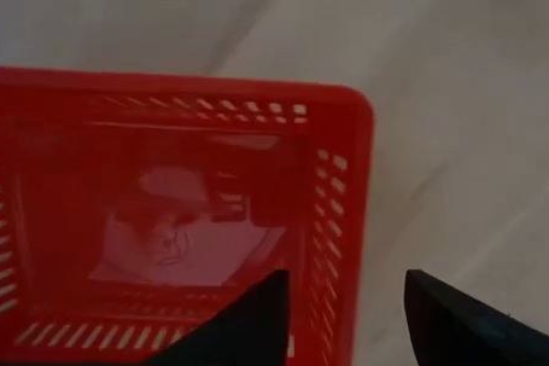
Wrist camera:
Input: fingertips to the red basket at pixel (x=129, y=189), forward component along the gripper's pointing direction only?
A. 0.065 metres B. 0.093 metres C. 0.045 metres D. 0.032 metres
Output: A. 0.065 metres
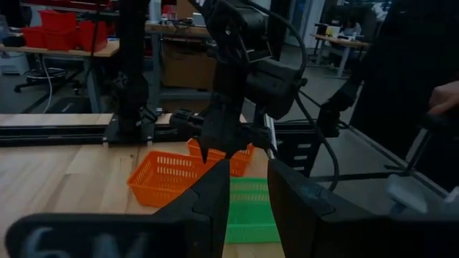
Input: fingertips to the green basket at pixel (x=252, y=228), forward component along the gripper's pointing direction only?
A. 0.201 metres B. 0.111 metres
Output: A. 0.201 metres
